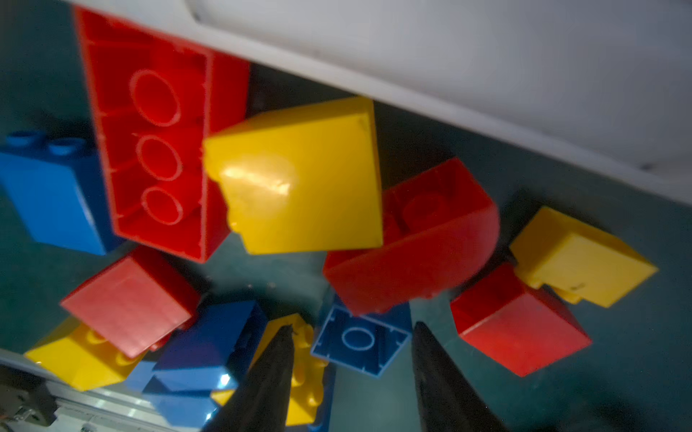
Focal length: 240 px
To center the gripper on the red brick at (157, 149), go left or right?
Left

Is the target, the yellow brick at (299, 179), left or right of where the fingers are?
Left

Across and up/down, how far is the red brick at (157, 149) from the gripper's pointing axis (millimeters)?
Left by 55 millimeters, up by 68 millimeters

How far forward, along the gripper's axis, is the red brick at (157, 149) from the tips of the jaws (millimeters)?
About 9 millimeters

